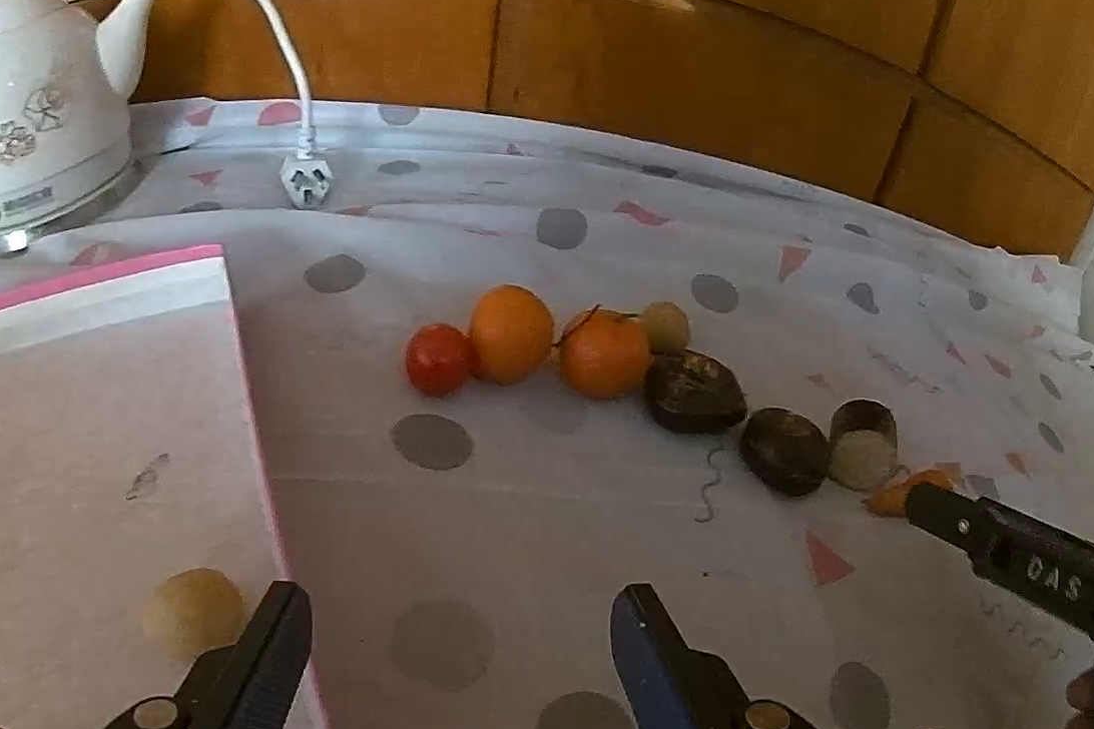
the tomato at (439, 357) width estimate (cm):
2.6
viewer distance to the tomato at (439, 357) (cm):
23.1
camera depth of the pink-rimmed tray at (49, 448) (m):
0.201
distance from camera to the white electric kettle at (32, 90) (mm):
259
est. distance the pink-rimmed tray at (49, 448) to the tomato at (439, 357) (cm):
15.8
